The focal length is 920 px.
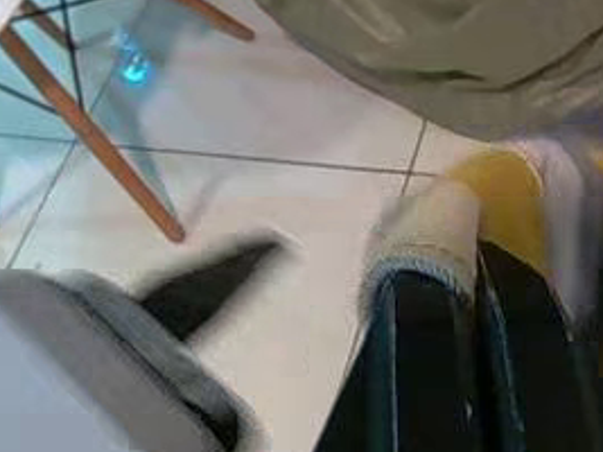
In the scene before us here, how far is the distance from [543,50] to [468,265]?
86.7 centimetres

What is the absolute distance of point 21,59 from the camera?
41.09 inches

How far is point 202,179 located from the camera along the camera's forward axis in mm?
1247

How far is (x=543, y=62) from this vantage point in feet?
3.022

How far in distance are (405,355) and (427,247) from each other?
1.8 cm

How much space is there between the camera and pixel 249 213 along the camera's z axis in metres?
1.189

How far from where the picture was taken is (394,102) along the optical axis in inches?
46.10

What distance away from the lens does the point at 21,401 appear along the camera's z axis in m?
0.133

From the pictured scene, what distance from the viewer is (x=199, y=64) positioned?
1.345 meters

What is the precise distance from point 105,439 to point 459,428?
69 mm

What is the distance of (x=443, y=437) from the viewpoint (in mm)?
72

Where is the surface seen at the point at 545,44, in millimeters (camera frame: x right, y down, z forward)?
(248, -185, 898)

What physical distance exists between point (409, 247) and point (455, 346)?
16mm

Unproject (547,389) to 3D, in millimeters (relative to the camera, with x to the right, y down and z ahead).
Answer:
(21, 14, 76)

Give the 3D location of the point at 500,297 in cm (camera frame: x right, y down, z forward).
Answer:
(1.9, 0.7, 8.7)

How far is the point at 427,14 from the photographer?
3.077 ft
